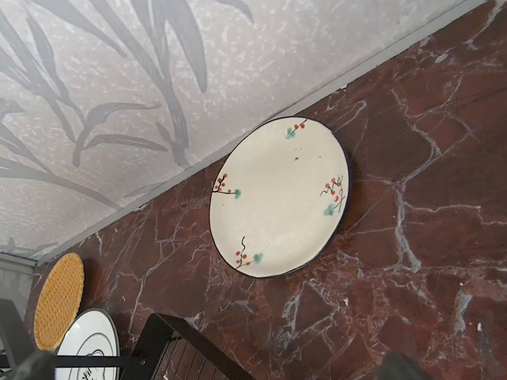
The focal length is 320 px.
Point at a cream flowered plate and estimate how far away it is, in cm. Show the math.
Location: (278, 202)
Opposite edges: (234, 268), (324, 126)
Size in pixels = √((324 - 234)² + (268 - 126)²) = 168 px
Physical size ≈ 19.6 cm
Distance from the camera = focal length · physical size / size in pixels = 320 · 19.6 / 168 = 37.3 cm
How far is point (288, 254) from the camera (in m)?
0.371
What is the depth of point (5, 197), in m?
0.657
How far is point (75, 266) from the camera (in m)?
0.679
